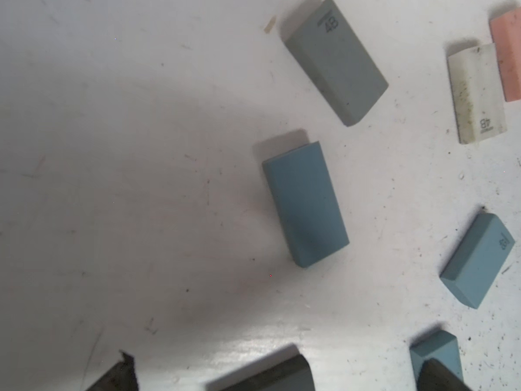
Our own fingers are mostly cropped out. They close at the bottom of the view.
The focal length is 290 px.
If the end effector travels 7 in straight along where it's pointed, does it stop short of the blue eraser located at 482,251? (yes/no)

no

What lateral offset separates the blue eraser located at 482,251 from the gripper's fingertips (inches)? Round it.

right 4

